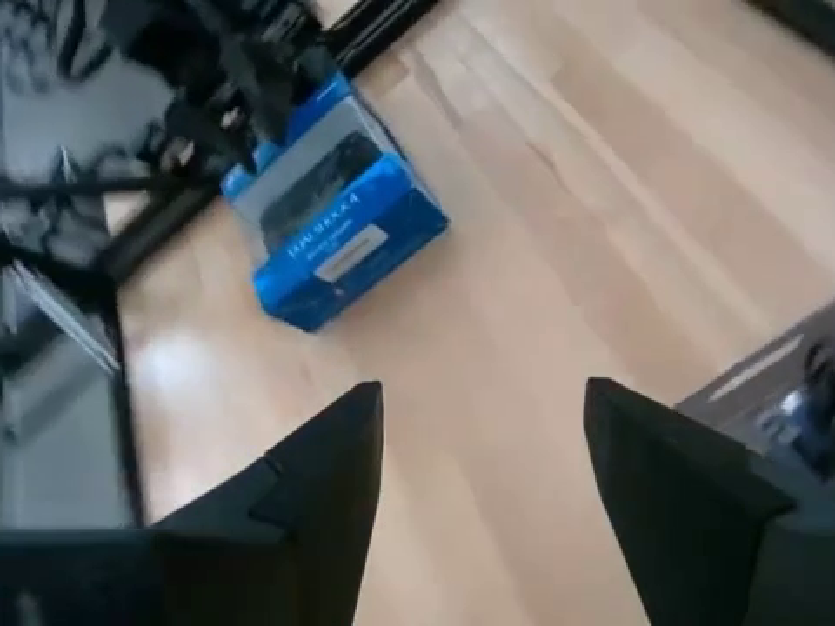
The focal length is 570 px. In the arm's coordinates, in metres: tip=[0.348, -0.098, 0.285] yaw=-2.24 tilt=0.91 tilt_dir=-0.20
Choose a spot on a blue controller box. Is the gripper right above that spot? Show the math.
Blue controller box: at (334, 199)
Where the gripper would land: (700, 515)
Gap right in the image: about -0.240 m
Gap up in the image: about 0.264 m
Image right, in the arm's axes = (cos(yaw), sin(yaw)) = (cos(-2.24), sin(-2.24)) = (-0.620, -0.784)
Image up, in the arm's axes = (-sin(yaw), cos(yaw)) = (0.784, -0.620)
Move = gap right * image right + gap up * image up = -0.240 * (-0.620, -0.784) + 0.264 * (0.784, -0.620) = (0.356, 0.024) m
New position = tip + move = (0.348, -0.098) + (0.356, 0.024) = (0.704, -0.074) m
Distance to move = sqrt(0.356^2 + 0.024^2) = 0.357 m
Lined up (within 0.02 m)? 0.357 >= 0.02, so no
